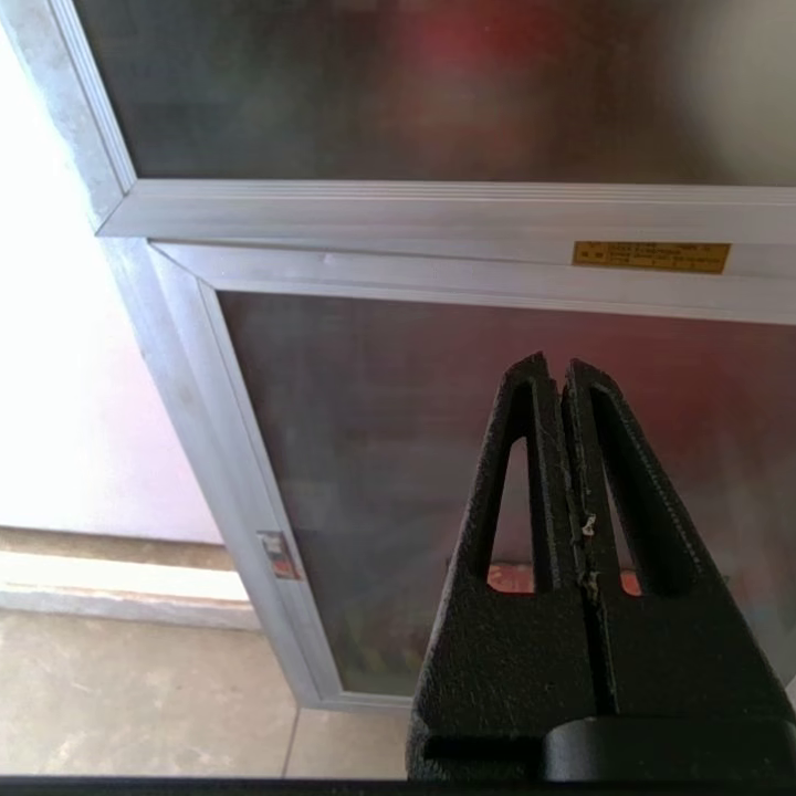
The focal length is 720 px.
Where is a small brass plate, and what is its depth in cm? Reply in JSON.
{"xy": [651, 257], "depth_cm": 41.0}
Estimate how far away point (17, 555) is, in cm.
116.1
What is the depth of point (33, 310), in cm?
81.1
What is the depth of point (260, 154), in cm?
38.8
